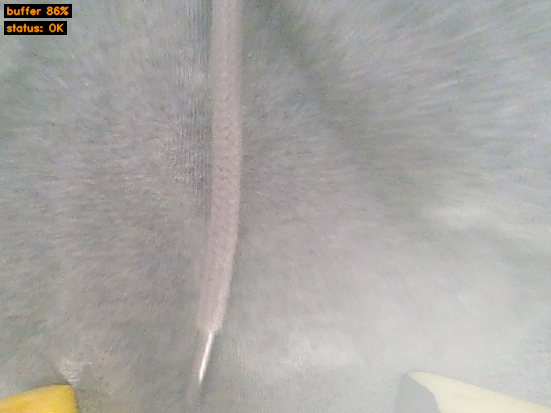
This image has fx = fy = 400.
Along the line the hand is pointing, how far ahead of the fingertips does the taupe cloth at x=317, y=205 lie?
1.4 centimetres in the pointing direction.
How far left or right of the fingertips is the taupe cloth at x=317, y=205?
1.8 centimetres to the right, more or less.
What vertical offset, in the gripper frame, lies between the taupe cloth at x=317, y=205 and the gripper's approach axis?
I'd say 4.2 centimetres up.
